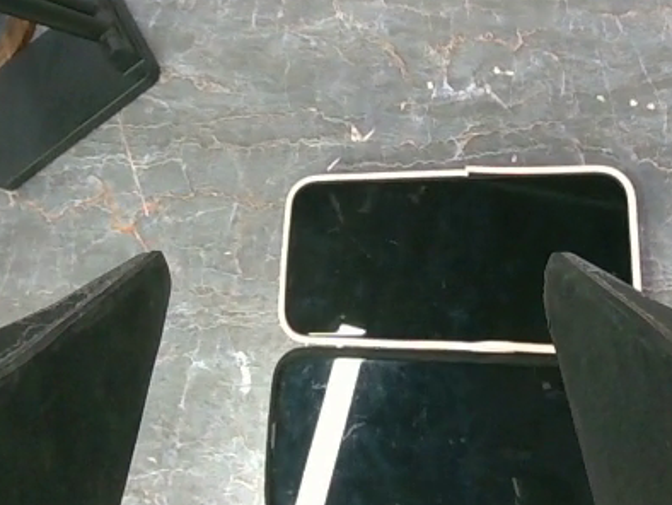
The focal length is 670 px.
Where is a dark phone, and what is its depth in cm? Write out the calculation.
Location: (398, 260)
Edges: (286, 263), (632, 257)
Apparent size = sqrt((632 - 286)^2 + (263 - 257)^2) = 346 px
Real size ≈ 14.6 cm
Distance = focal length * real size / apparent size = 670 * 14.6 / 346 = 28.3 cm
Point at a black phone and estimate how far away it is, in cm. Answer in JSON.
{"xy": [440, 452], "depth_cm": 26.4}
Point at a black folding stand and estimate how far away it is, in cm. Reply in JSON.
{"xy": [87, 65], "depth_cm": 36.6}
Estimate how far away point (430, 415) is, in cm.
26.9
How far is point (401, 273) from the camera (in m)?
0.29
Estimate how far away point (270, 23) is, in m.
0.35
